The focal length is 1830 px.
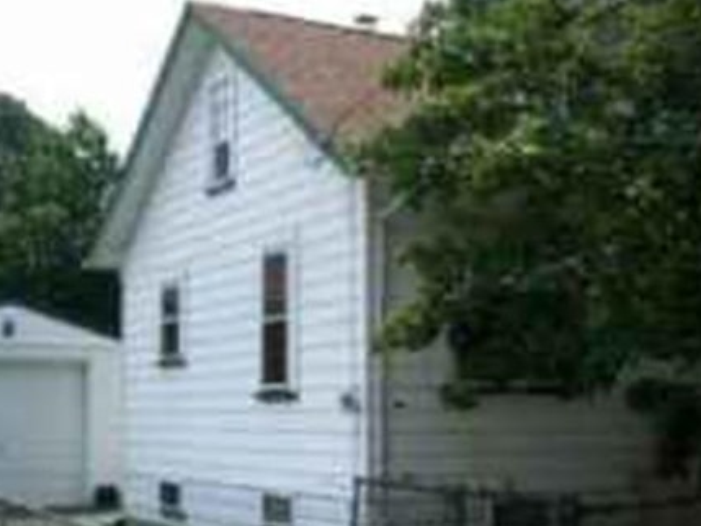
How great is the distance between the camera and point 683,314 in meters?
12.8

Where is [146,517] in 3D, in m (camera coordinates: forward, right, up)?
(22.19, -2.48, -3.08)

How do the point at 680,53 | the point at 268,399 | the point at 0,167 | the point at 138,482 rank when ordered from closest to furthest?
1. the point at 680,53
2. the point at 268,399
3. the point at 138,482
4. the point at 0,167

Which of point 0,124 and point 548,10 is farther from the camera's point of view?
point 0,124

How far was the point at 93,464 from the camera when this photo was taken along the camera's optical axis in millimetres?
26327

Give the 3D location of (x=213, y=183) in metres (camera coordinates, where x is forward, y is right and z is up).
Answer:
(20.24, -1.51, 0.87)

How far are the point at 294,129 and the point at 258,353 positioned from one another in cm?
242

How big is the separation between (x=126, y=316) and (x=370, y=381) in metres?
7.71

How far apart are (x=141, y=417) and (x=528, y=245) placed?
9923 millimetres

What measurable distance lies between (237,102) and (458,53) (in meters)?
6.10

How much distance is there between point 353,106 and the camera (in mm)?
17646

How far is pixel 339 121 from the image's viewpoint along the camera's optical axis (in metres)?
17.2

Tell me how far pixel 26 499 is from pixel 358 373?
35.9 feet

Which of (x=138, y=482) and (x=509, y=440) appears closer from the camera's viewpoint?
(x=509, y=440)

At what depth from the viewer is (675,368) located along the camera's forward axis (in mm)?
17027

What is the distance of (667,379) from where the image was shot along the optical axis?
17493 millimetres

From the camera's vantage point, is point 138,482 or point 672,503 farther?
point 138,482

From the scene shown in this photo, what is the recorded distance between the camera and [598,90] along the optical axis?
13.1 m

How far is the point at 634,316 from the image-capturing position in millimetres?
12837

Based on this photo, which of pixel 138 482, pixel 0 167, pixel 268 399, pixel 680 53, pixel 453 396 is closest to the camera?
pixel 680 53

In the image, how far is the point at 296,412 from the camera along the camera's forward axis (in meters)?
17.9

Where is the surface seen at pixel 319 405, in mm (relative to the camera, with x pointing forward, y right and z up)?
(17359, -295, -1356)

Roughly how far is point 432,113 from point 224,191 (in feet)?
21.1
